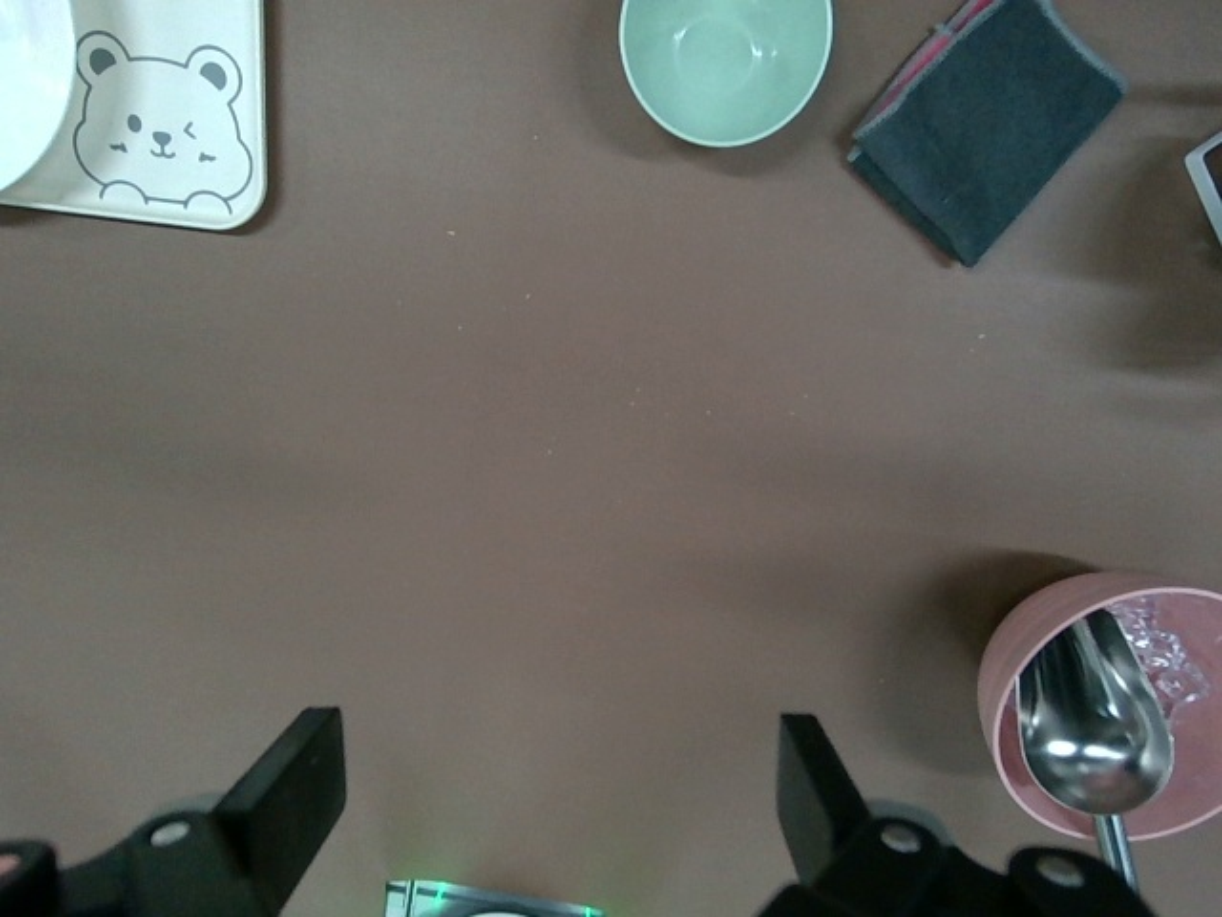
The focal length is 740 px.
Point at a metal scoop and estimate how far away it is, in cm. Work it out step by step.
Pixel: (1096, 734)
Edges: (1044, 788), (1165, 723)
Apparent span = sqrt((1165 - 1044)^2 + (788 - 723)^2) = 137 px
Actual span ≈ 9.4 cm
Distance = focal length * actual span / apparent span = 740 * 9.4 / 137 = 50.8 cm
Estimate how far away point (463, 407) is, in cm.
53.1
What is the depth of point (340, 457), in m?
0.542
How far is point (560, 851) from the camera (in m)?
0.641
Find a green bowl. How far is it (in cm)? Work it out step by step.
Pixel: (722, 71)
Edges: (627, 73), (821, 73)
Apparent span = 821 - 627 = 194 px
Actual span ≈ 11.4 cm
Distance = focal length * actual span / apparent span = 740 * 11.4 / 194 = 43.5 cm
